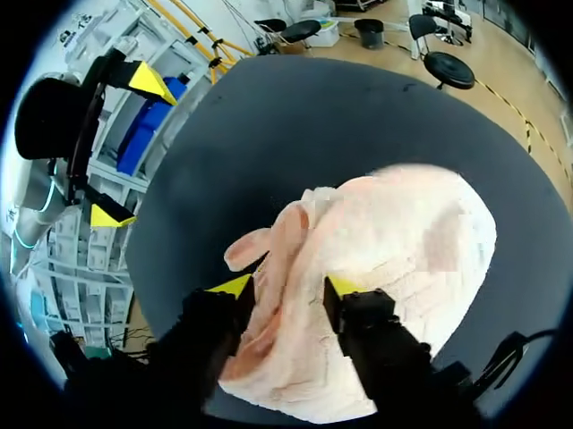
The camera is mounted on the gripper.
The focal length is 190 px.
camera range to point (338, 138): 20 centimeters
camera range to point (171, 307): 27 centimeters
camera range to point (204, 204): 27 centimeters
camera range to point (248, 88): 31 centimeters
camera range to point (374, 208): 15 centimeters
camera range to point (141, 302): 33 centimeters
point (416, 264) z-depth: 14 centimeters
